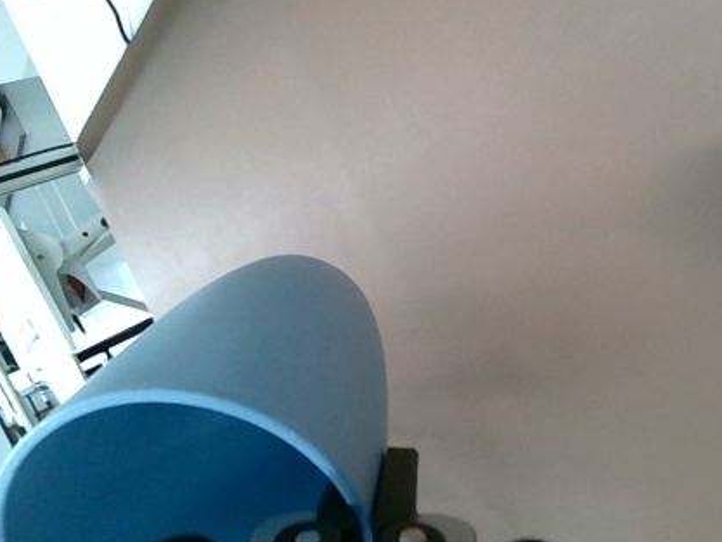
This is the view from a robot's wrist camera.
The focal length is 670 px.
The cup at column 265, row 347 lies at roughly 14 cm from the camera.
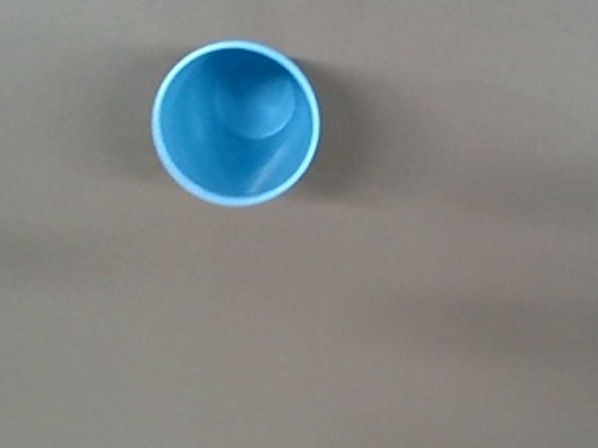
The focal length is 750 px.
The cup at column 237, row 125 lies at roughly 47 cm from the camera.
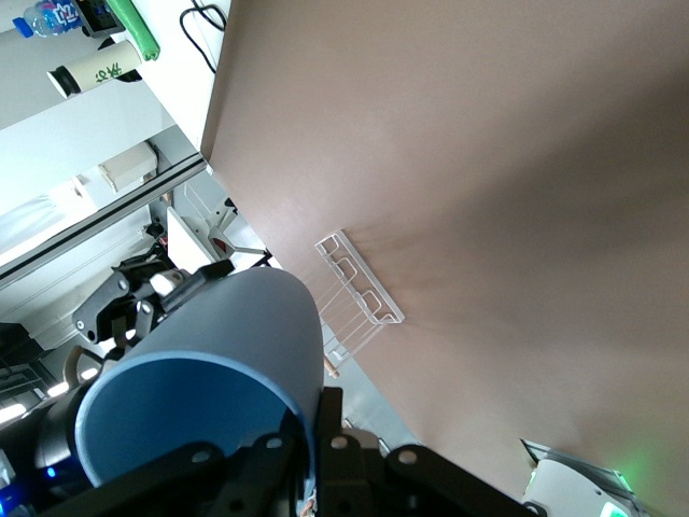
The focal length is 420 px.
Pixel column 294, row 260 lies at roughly 116 cm from the camera.
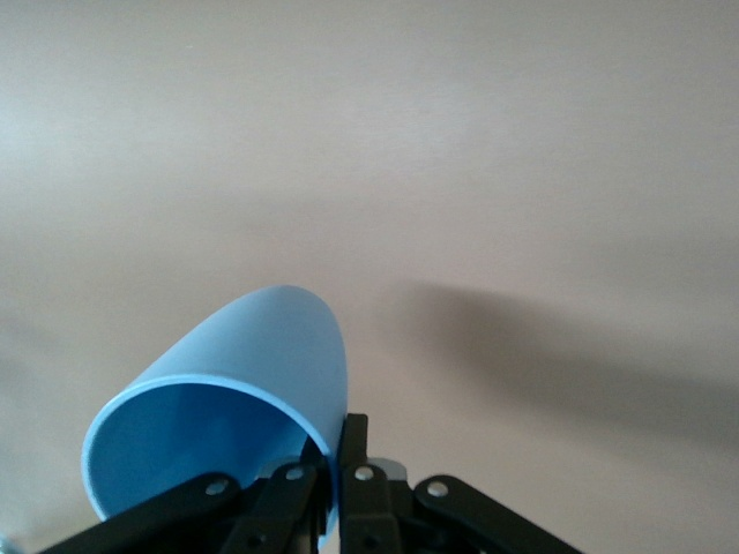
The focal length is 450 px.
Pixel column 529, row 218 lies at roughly 28 cm from the camera.
